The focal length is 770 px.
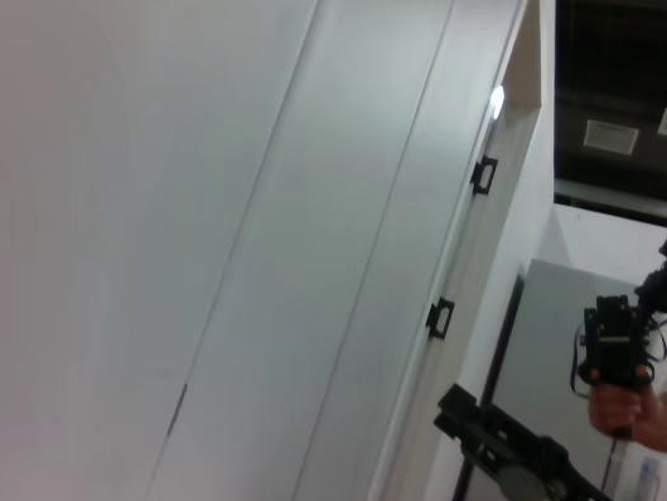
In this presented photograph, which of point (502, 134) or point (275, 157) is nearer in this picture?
point (275, 157)

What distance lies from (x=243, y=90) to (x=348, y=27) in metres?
0.155

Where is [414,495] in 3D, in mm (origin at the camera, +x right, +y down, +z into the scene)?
(143, 437, 1390)

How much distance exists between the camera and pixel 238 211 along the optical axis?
1.702 ft

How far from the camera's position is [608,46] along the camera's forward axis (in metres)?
3.707

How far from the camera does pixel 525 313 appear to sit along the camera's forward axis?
2229mm

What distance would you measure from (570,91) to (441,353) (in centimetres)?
303.0

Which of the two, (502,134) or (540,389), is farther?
(540,389)

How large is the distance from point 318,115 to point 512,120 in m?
1.051

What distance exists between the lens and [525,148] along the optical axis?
1544 mm

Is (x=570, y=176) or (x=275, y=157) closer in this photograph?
(x=275, y=157)

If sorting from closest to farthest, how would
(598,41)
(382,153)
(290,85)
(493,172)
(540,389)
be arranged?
(290,85)
(382,153)
(493,172)
(540,389)
(598,41)

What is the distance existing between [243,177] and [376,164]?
248 mm

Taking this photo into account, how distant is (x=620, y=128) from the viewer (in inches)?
167.51

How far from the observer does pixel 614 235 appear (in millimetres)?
2657

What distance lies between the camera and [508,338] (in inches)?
86.98

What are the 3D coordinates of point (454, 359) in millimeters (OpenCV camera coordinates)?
(226, 203, 1455)

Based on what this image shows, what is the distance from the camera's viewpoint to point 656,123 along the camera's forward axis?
412.8cm

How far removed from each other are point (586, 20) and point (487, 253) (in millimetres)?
2492

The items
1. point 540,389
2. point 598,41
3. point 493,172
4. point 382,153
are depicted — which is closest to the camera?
point 382,153

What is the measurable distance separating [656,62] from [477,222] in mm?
2655

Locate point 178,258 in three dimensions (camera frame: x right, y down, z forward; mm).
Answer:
(-95, 5, 467)

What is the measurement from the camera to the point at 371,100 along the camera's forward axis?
2.246 feet
